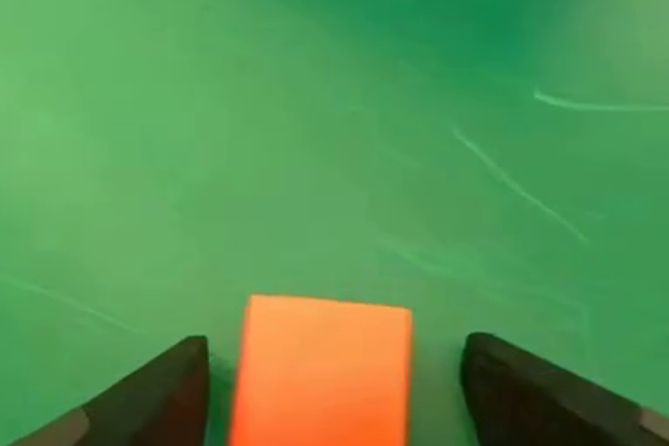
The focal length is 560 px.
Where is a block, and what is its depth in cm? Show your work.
Location: (323, 373)
Endpoints: (238, 384), (406, 399)
Span in the image = sqrt((406 - 238)**2 + (399 - 384)**2) = 169 px
True span ~ 2.7 cm
Depth = focal length * true span / span in the image = 560 * 2.7 / 169 = 8.9 cm
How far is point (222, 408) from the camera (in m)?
0.110
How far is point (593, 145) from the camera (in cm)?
12.3
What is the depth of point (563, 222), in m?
0.118
